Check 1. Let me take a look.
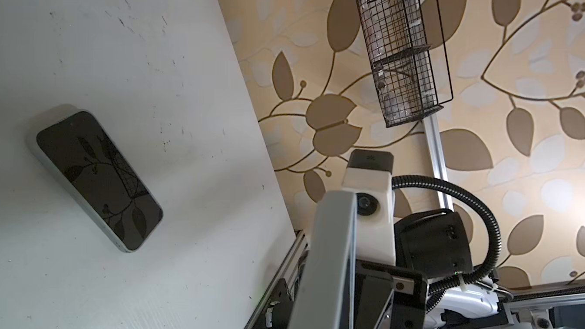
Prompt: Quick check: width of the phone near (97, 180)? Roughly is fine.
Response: 70 mm, roughly.

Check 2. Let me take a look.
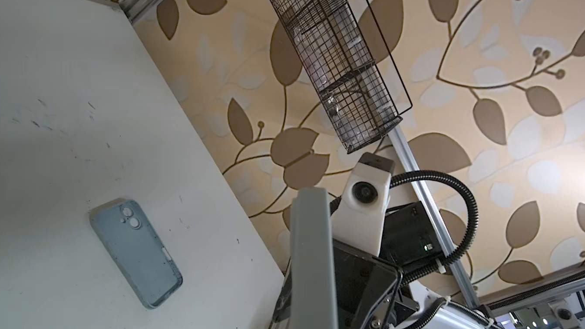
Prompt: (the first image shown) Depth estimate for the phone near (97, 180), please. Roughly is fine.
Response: Its depth is about 319 mm.

